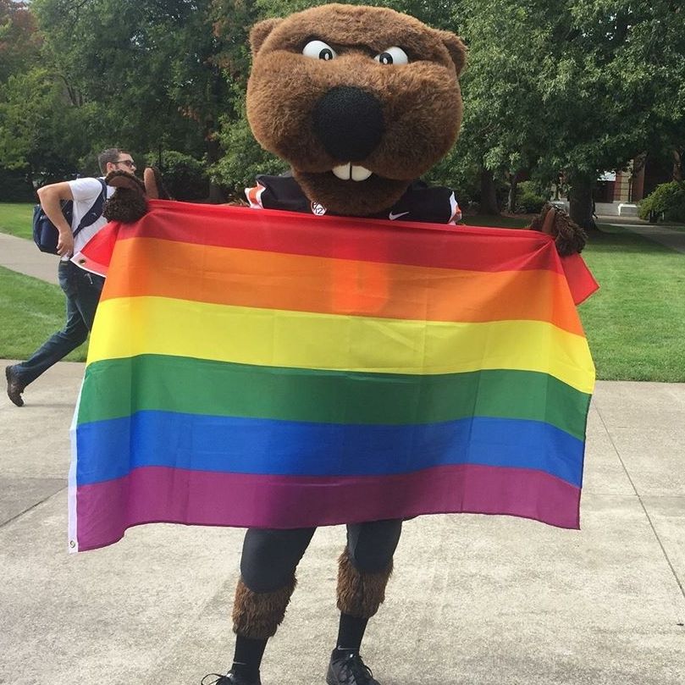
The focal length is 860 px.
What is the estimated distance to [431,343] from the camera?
8.13ft

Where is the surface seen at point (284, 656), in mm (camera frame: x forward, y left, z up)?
(2807, 191, -1025)

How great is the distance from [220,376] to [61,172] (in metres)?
40.1

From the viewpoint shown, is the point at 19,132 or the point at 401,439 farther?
the point at 19,132

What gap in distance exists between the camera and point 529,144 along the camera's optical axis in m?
19.2

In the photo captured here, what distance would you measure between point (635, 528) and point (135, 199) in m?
2.72

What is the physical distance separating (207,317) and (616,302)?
8.86 metres

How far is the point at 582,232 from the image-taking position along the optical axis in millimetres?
2566

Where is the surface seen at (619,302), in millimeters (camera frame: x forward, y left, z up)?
(10453, -3366, 484)

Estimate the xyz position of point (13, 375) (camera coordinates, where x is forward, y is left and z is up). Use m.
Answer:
(5.82, 2.23, -0.22)

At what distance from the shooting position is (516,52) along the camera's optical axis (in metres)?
18.5

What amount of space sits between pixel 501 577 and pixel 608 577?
0.42 metres

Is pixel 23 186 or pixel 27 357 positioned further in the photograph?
pixel 23 186

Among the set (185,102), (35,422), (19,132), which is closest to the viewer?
(35,422)

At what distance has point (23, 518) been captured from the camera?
3.92m

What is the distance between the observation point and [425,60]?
2.43m

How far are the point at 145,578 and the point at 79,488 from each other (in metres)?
1.11

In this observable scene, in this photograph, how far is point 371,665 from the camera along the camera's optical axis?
278cm

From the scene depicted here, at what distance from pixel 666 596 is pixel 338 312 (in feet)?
5.89

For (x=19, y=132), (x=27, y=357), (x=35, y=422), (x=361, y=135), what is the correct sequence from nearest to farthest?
1. (x=361, y=135)
2. (x=35, y=422)
3. (x=27, y=357)
4. (x=19, y=132)

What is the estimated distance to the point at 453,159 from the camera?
20594mm

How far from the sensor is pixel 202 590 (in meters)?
3.24

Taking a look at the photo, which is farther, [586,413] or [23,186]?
[23,186]
